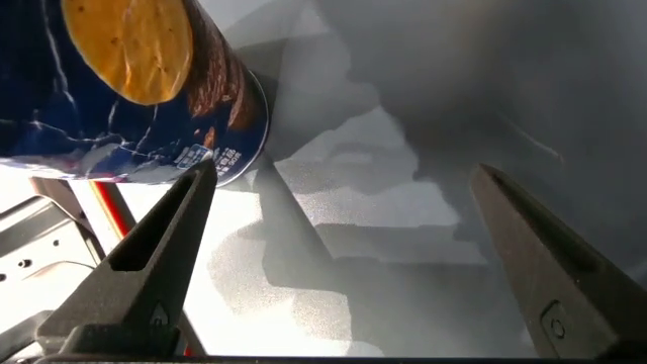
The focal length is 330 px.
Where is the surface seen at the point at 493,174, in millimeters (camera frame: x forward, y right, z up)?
(104, 54, 2)

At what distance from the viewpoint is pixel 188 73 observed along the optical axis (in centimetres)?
9.1

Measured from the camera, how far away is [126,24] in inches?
2.78

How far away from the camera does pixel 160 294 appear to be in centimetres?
7.7

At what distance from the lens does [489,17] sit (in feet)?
0.532

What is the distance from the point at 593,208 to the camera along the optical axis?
0.149 m

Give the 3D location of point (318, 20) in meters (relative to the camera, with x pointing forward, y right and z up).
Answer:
(0.172, -0.002, 0.084)

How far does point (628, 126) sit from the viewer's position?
0.151 meters

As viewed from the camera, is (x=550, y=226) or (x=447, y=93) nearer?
(x=550, y=226)

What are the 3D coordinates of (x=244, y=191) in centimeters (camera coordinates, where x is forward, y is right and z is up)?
(17.0, -4.0, -0.5)

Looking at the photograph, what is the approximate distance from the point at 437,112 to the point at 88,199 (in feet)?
0.625

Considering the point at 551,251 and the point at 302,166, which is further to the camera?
the point at 302,166

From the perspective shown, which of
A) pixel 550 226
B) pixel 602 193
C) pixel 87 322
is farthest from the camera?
pixel 602 193

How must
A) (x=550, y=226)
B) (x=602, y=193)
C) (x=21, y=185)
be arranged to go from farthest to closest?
(x=21, y=185), (x=602, y=193), (x=550, y=226)

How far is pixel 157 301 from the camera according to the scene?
0.247 ft

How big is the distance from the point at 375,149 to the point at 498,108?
0.062 metres

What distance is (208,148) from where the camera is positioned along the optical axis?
11.5 cm

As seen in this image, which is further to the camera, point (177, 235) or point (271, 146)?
point (271, 146)

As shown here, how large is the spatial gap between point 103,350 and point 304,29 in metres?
0.161

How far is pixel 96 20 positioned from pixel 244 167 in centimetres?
9.7

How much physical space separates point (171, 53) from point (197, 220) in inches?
1.87

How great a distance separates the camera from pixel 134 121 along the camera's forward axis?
78mm

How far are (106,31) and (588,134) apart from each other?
189 millimetres
